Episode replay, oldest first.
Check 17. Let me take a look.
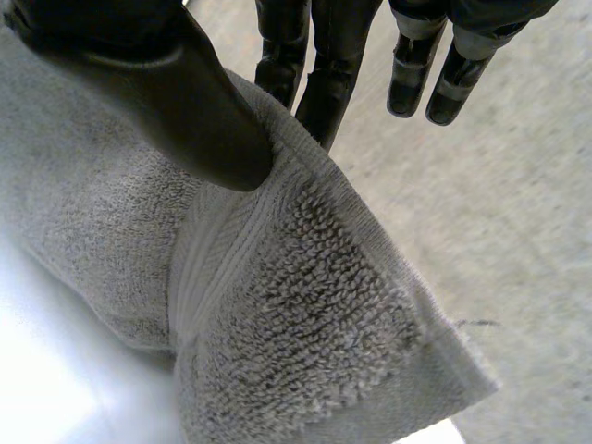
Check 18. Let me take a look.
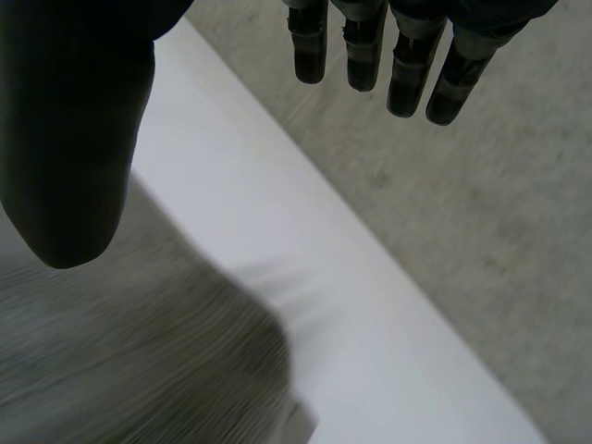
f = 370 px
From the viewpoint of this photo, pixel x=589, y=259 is four hundred fifty-seven millimetres away.
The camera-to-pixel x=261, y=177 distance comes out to four hundred eighty-four millimetres.
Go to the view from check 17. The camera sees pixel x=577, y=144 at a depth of five hundred fifty-seven millimetres.
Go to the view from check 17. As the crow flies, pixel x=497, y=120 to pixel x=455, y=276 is two hundred seventy-eight millimetres.
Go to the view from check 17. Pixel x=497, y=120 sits six hundred fourteen millimetres from the camera.
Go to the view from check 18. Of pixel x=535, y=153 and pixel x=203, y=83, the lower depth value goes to pixel x=535, y=153.
